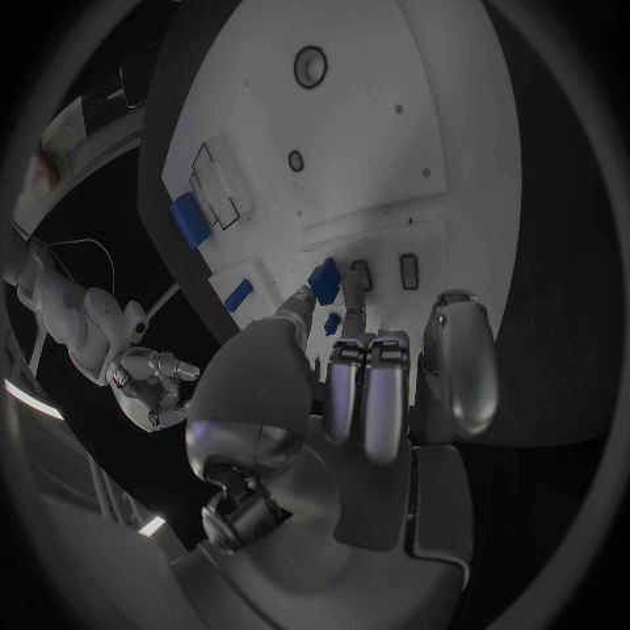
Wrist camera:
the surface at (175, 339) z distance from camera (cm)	102.2
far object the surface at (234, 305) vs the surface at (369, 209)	surface at (234, 305)
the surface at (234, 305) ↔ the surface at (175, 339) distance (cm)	125.4
